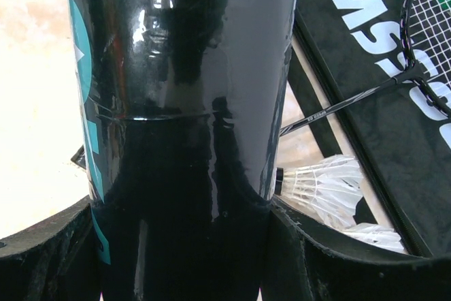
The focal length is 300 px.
<question>Where would you grab the white feather shuttlecock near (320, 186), its left or right side, to pull it out toward the nearest side edge of the image?</question>
<answer>right</answer>
<question>From the wrist camera's view, on which side of the gripper, right or left, could another object sit while sharing the racket's side?</question>
<answer>right</answer>
<question>If a grasp were aimed at the exact centre of this view, on which side of the racket would the gripper close, right or left?</question>
<answer>left</answer>
<question>To place a caption next to the white feather shuttlecock outside the gap between the white feather shuttlecock and the gripper, should it sit to the right or left of the white feather shuttlecock?</question>
<answer>right</answer>
